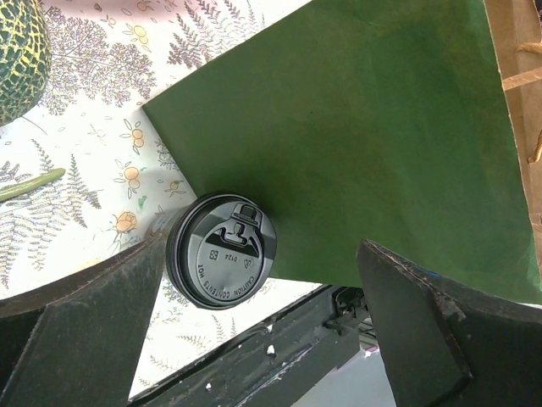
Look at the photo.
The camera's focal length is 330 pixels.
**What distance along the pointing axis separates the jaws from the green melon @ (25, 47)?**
The green melon @ (25, 47) is 8.5 centimeters ahead.

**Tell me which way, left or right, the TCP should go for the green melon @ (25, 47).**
My answer: left.

